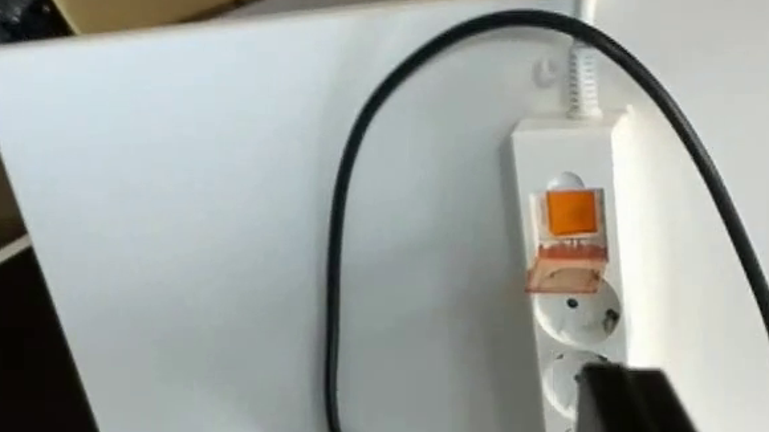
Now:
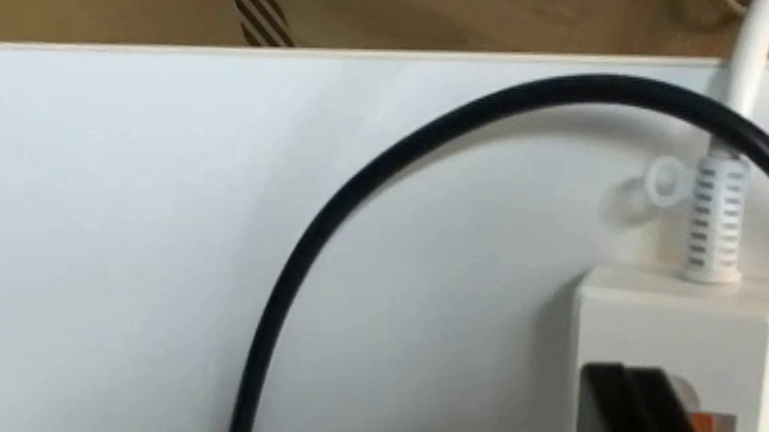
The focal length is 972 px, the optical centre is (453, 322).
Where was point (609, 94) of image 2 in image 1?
[514, 20]
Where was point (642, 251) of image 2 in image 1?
[550, 101]
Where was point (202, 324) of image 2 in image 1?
[300, 188]
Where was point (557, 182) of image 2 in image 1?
[495, 71]
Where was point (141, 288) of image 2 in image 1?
[258, 173]
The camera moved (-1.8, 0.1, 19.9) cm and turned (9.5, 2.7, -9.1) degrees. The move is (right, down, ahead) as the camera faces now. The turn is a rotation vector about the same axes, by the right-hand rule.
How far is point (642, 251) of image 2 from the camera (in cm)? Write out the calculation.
Match in image 1: (550, 101)
Lens distortion: small
With the camera's turn undone = (550, 101) rotated by (-9.5, -2.7, 9.1) degrees = (523, 280)
Disparity in x = 523 - 642 = -119 px
Pixels from centre = 523 - 453 = 70 px
Depth = (focal length * move right - pixels from centre * move ahead) / disparity = (972 * (-1.8) - 70 * 19.9) / (-119) = (-1749.6 - 1393) / (-119) = -3142.6 / (-119) = 26.4 cm
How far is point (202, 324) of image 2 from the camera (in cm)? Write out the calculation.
Match in image 1: (300, 188)
Lens distortion: small
With the camera's turn undone = (300, 188) rotated by (-9.5, -2.7, 9.1) degrees = (265, 323)
Disparity in x = 265 - 202 = 63 px
Pixels from centre = 265 - 453 = -188 px
Depth = (focal length * move right - pixels from centre * move ahead) / disparity = (972 * (-1.8) - (-188) * 19.9) / 63 = (-1749.6 - (-3741.2)) / 63 = 1991.6 / 63 = 31.6 cm
